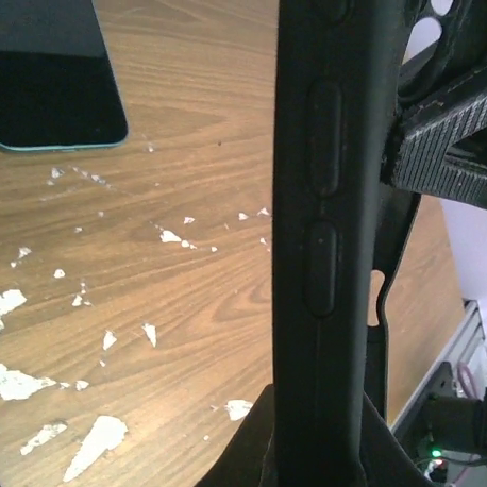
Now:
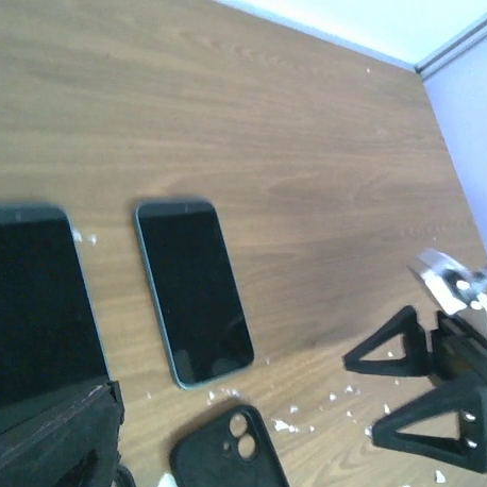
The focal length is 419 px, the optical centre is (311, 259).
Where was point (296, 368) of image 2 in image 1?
[193, 168]
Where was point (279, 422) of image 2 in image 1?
[167, 232]
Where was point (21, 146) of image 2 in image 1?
out of view
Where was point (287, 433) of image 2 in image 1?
[179, 248]
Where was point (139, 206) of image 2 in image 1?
out of view
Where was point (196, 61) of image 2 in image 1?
out of view
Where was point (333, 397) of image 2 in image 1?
[243, 216]
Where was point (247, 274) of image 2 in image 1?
[118, 17]
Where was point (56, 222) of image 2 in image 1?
out of view
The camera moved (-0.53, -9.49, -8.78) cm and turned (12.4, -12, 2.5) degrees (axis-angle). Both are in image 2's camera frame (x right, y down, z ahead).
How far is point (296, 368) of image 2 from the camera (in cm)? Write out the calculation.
In image 1: (193, 168)
Lens distortion: small
Corrected for the turn = (193, 168) rotated by (-12.4, 12, -2.5) degrees = (284, 265)
Shift in y = 265 - 368 = -103 px
Pixels from centre = 265 - 259 = 6 px
Depth = (focal length * move down - pixels from centre * move ahead) / shift = (419 * (-9.49) - 6 * (-8.78)) / (-103) = (-3976.31 - (-52.68)) / (-103) = -3923.63 / (-103) = 38.1 cm
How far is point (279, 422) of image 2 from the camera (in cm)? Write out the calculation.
In image 1: (167, 232)
Lens distortion: small
Corrected for the turn = (167, 232) rotated by (-12.4, 12, -2.5) degrees = (260, 327)
Shift in y = 327 - 422 = -95 px
Pixels from centre = 327 - 259 = 68 px
Depth = (focal length * move down - pixels from centre * move ahead) / shift = (419 * (-9.49) - 68 * (-8.78)) / (-95) = (-3976.31 - (-597.04)) / (-95) = -3379.27 / (-95) = 35.6 cm
